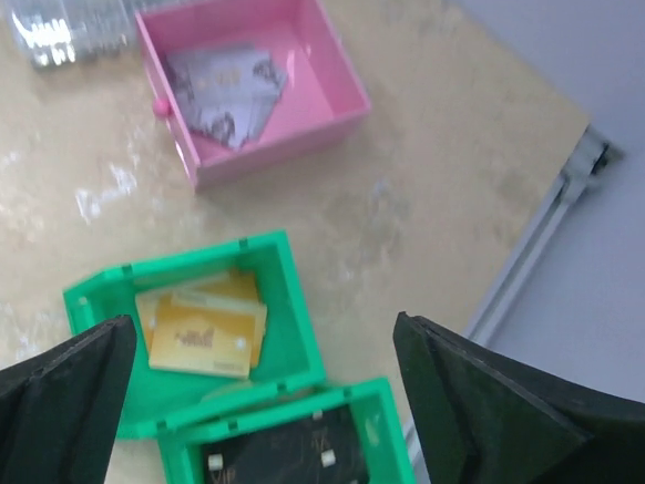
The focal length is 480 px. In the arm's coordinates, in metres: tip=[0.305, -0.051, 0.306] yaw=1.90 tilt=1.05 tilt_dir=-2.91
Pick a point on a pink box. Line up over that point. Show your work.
Pink box: at (268, 16)
Going straight down, the gripper lands at: (206, 362)
Offset right in the image ≈ 0.047 m
Offset up in the image ≈ 0.334 m
Image right, in the arm's axes = (cos(yaw), sin(yaw)) = (cos(1.90), sin(1.90)) = (-0.323, 0.946)
Image up, in the arm's axes = (-sin(yaw), cos(yaw)) = (-0.946, -0.323)
Move = offset right · image right + offset up · image up = 0.047 · (-0.323, 0.946) + 0.334 · (-0.946, -0.323) = (-0.331, -0.063) m
Goal = tip + move = (0.305, -0.051) + (-0.331, -0.063) = (-0.026, -0.114) m
Length of the move = √((-0.331)² + (-0.063)²) = 0.337 m
Lined up to begin with (within 0.02 m)? 0.337 ≥ 0.02, so no
